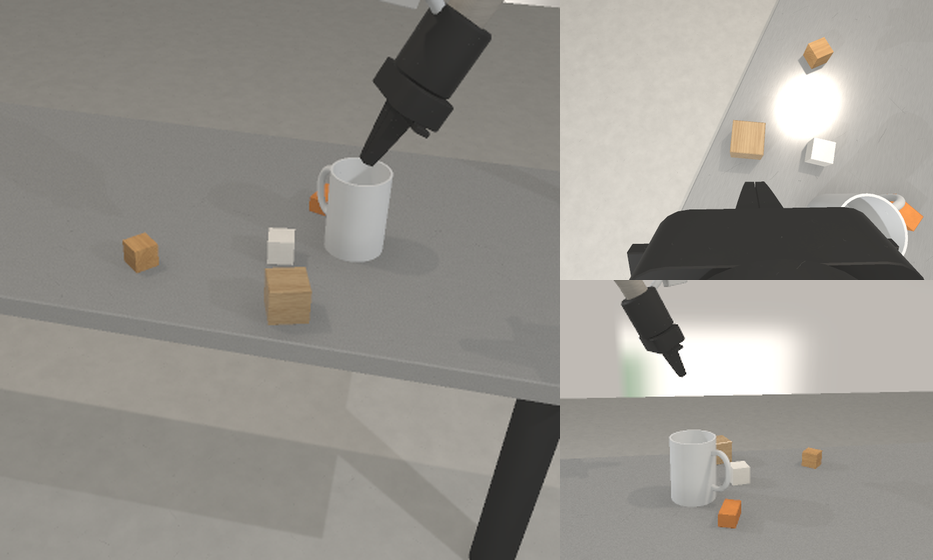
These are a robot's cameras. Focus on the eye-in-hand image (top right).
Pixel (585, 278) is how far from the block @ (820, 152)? About 130.0 cm.
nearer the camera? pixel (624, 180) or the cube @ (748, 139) The cube @ (748, 139).
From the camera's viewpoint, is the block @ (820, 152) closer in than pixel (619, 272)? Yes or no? Yes.
